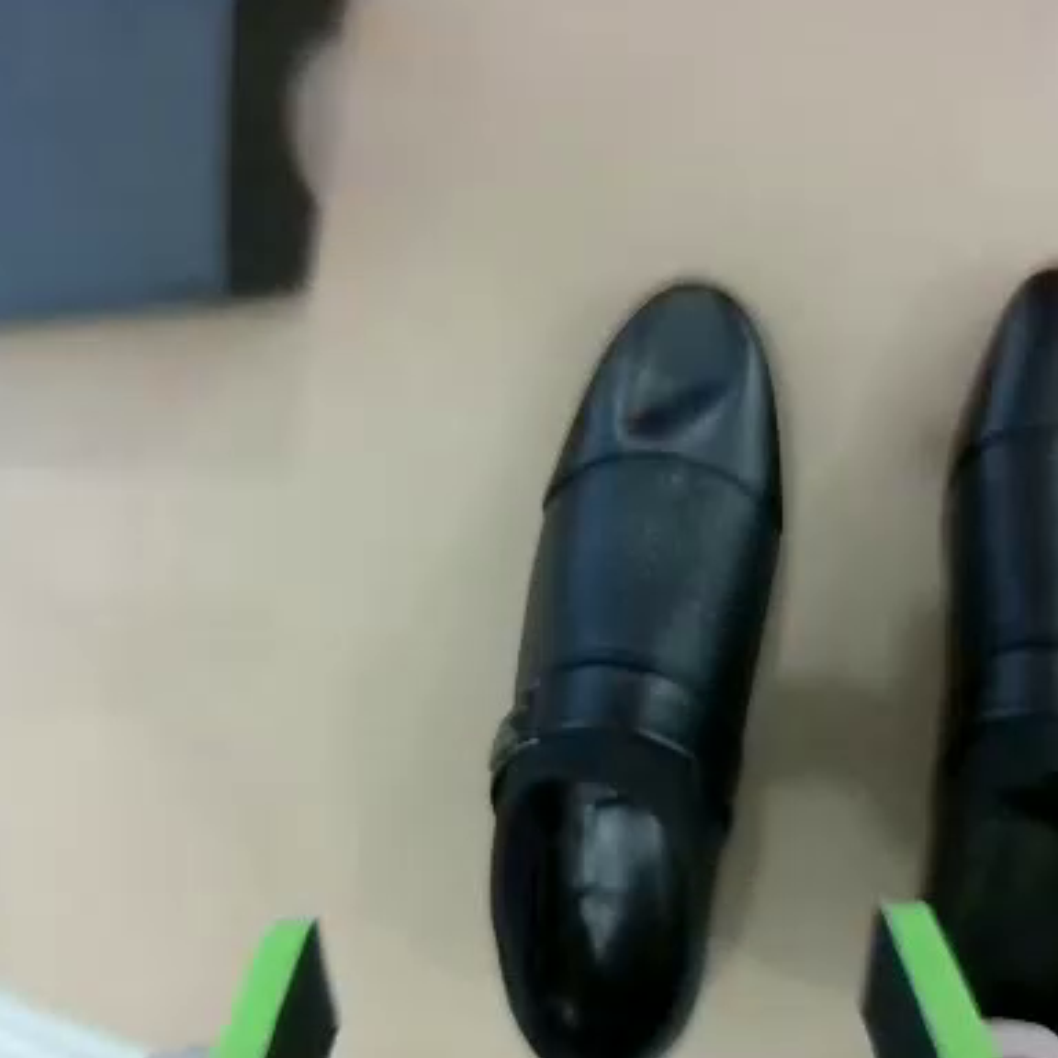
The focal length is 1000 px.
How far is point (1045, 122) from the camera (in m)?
0.318
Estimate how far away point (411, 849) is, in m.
0.406
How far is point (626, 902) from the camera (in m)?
0.316
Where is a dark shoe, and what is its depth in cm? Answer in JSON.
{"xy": [618, 750], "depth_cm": 28.0}
